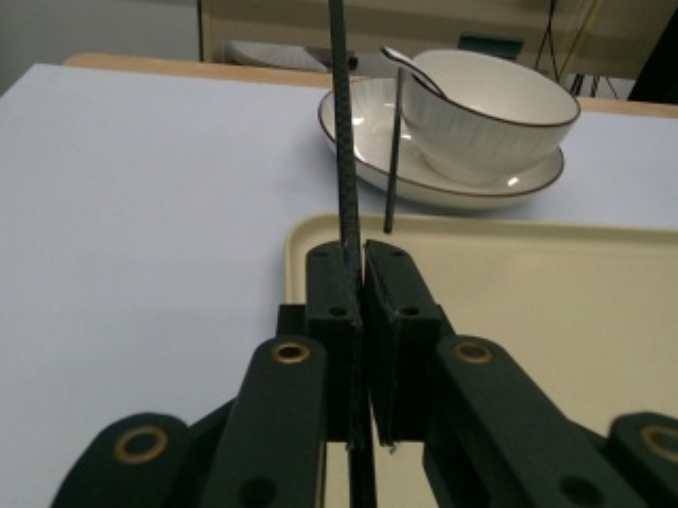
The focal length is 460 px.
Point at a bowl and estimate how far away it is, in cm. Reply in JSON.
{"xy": [490, 130], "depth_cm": 26.9}
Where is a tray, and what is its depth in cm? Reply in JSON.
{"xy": [617, 310], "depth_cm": 25.7}
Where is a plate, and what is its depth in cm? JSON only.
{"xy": [424, 187], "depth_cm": 27.4}
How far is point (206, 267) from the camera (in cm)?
24.9
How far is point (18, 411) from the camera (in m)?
0.178
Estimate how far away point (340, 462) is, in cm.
17.4
